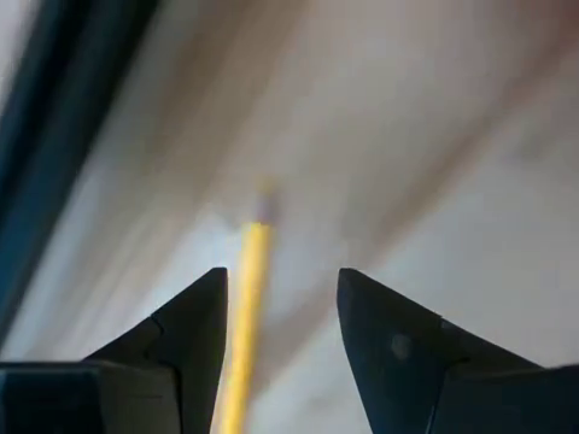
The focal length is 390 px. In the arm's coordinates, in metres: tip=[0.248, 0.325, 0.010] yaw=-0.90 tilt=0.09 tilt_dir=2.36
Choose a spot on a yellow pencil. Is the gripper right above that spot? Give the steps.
Yellow pencil: pixel (257, 230)
Going straight down, the gripper lands at: (290, 258)
Error right in the picture: about -0.010 m
Error up in the picture: about 0.009 m
Picture right, in the arm's axes = (cos(yaw), sin(yaw)) = (cos(-0.90), sin(-0.90)) = (0.622, -0.783)
Picture up, in the arm's axes = (-sin(yaw), cos(yaw)) = (0.783, 0.622)
Move = error right * picture right + error up * picture up = -0.010 * (0.622, -0.783) + 0.009 * (0.783, 0.622) = (0.001, 0.013) m
New position = tip + move = (0.248, 0.325) + (0.001, 0.013) = (0.249, 0.338) m
Length of the move = sqrt(0.001^2 + 0.013^2) = 0.013 m
Lined up (within 0.02 m)? 0.013 < 0.02, so yes
